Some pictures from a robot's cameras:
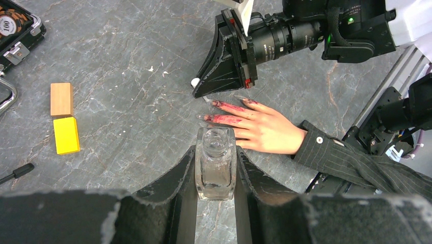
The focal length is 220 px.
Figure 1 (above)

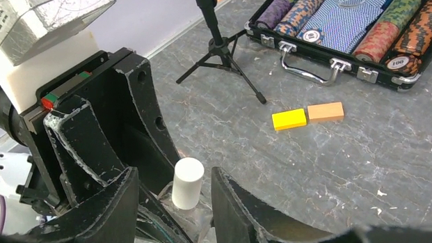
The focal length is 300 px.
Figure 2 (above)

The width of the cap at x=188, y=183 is 15 millimetres.
